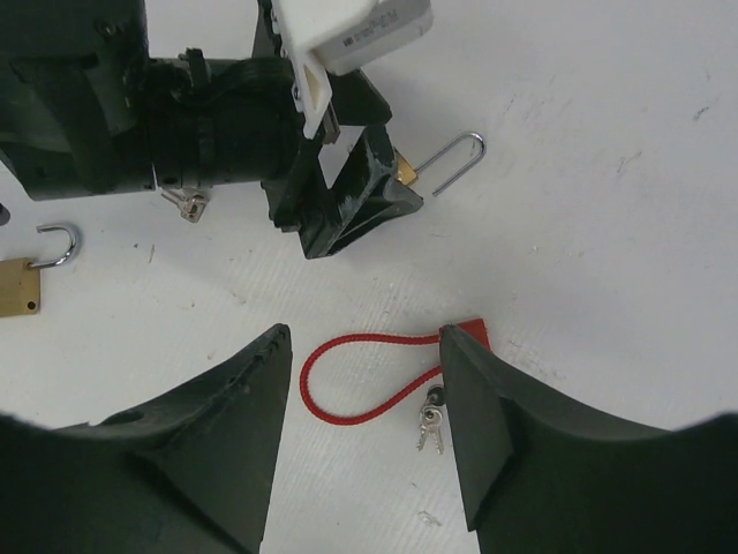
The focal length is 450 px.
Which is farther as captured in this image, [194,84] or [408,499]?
[408,499]

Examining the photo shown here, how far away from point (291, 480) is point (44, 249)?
286 millimetres

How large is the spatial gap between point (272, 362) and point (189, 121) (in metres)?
0.125

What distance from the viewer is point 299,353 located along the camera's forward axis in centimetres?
33.4

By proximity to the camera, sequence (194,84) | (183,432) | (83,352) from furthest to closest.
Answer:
(83,352), (194,84), (183,432)

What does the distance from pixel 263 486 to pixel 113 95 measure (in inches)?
5.16

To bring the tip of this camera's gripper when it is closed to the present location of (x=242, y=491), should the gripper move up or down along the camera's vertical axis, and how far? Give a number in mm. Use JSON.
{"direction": "down", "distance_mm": 25}

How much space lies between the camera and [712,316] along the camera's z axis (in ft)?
0.943

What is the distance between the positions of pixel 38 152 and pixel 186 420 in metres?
0.153

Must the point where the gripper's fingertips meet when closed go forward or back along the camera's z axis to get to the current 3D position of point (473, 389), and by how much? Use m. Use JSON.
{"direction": "back", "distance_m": 0.046}

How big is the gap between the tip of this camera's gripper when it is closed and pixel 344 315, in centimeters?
18.2

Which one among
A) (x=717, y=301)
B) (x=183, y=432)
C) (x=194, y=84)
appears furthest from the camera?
(x=717, y=301)

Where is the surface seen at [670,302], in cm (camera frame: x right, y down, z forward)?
(19.7, 1.5, 29.2)

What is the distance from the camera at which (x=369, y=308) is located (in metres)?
0.327

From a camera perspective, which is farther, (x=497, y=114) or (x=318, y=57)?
(x=497, y=114)

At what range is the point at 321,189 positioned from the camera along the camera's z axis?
0.228 m

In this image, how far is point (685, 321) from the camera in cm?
29.0

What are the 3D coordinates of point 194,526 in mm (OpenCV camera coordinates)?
(-28, 40, 71)

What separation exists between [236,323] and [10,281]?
0.650 feet

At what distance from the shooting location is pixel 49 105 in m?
0.138

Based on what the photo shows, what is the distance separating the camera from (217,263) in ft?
1.154

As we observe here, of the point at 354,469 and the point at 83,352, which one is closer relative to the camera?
the point at 354,469

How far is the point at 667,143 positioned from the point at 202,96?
0.295 metres

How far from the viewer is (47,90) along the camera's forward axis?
13.3 cm

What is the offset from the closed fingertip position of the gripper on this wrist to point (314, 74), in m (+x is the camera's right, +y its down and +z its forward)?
(-0.020, -0.095, 0.020)

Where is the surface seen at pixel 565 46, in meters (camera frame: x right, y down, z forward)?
(0.140, -0.167, 0.319)

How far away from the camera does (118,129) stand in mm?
160
